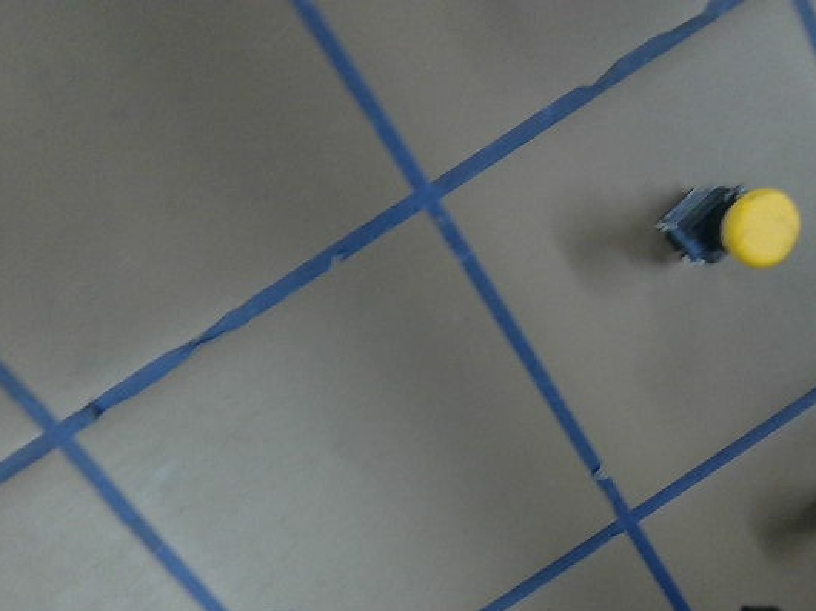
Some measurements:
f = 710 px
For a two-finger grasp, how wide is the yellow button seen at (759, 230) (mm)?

37 mm

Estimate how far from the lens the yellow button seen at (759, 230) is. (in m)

0.340 m

